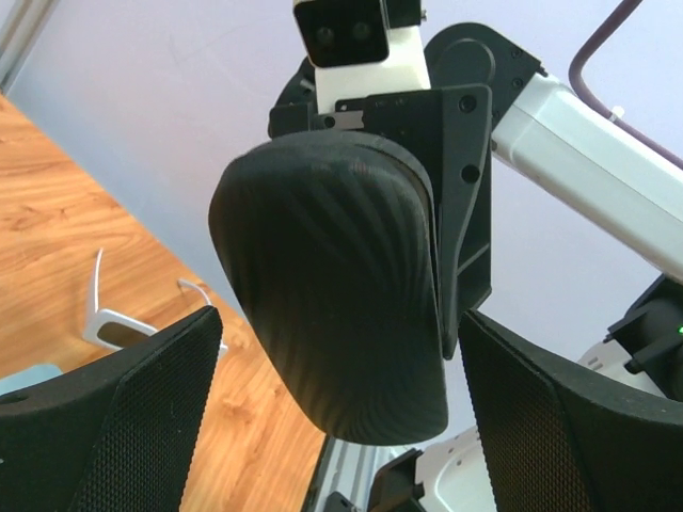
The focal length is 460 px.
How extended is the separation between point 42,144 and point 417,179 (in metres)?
0.679

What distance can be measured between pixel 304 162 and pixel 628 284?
624 millimetres

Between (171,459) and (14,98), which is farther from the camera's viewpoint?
(14,98)

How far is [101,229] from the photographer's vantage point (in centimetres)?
58.1

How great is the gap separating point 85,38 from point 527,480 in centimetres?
78.5

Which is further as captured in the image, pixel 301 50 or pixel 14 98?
pixel 14 98

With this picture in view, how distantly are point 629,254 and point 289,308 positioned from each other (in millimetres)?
601

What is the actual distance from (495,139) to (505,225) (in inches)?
13.38

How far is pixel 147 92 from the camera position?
26.12 inches

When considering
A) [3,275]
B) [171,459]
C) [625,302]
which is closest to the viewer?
[171,459]

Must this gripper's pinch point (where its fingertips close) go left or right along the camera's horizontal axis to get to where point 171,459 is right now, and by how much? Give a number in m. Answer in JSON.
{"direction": "left", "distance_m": 0.040}

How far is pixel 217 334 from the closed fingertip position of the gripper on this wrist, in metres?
0.040

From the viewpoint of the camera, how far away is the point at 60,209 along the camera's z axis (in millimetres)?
551

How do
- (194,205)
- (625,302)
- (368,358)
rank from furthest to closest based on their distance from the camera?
1. (194,205)
2. (625,302)
3. (368,358)

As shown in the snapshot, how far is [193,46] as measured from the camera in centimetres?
63.8

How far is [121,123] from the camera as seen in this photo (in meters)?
0.680

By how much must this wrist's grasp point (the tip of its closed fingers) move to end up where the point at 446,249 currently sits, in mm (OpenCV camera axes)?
(44, -23, 38)

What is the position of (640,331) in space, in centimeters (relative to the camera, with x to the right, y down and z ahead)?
(21.7, 5.5, 33.1)

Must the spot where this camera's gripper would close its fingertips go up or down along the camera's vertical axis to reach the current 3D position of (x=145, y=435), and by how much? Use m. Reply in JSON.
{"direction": "down", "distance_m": 0.018}

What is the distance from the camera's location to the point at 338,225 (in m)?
0.110

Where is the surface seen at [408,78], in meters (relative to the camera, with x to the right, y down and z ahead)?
(0.033, -0.089, 0.232)

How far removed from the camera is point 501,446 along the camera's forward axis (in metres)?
0.113

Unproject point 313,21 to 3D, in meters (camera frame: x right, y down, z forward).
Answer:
(-0.013, -0.109, 0.215)

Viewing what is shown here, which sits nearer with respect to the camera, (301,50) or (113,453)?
(113,453)

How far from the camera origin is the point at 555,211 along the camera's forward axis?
595 mm

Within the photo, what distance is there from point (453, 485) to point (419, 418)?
26.1cm

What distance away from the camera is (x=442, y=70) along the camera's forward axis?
272 mm
